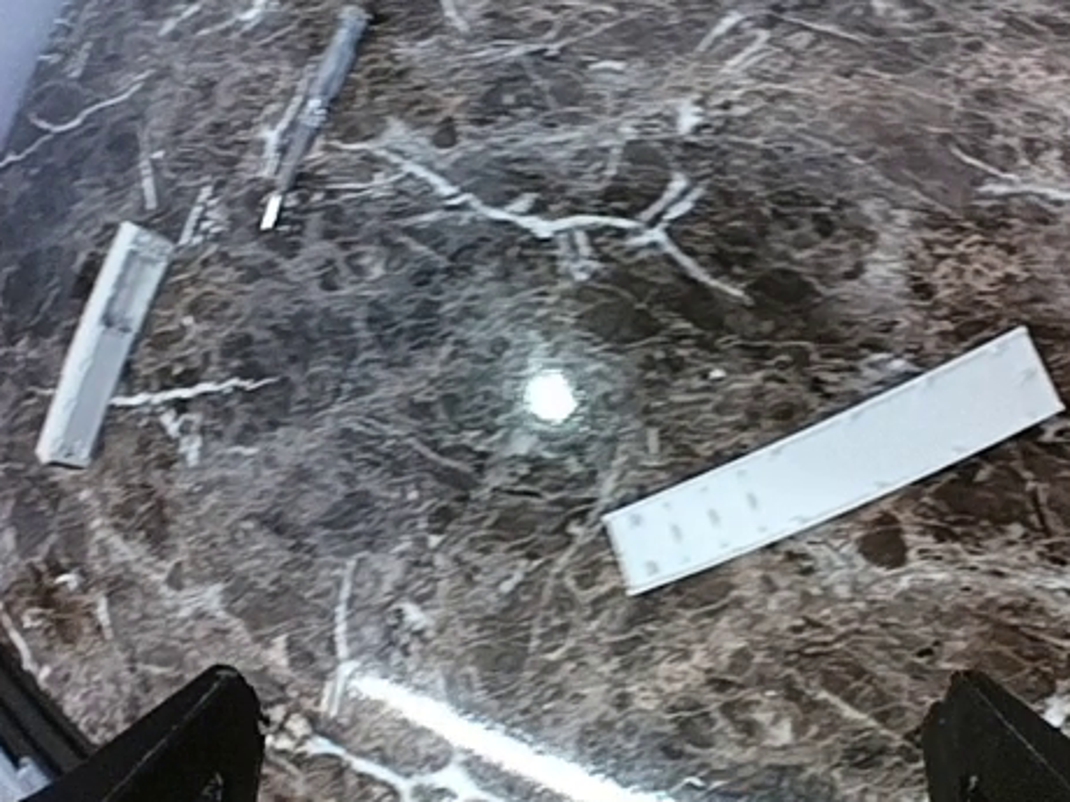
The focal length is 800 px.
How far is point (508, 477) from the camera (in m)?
0.287
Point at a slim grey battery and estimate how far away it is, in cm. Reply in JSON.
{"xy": [333, 66], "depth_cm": 39.0}
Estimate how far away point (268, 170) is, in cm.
39.7
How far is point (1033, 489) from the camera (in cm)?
21.1
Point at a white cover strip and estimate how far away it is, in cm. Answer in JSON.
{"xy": [912, 431], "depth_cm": 22.9}
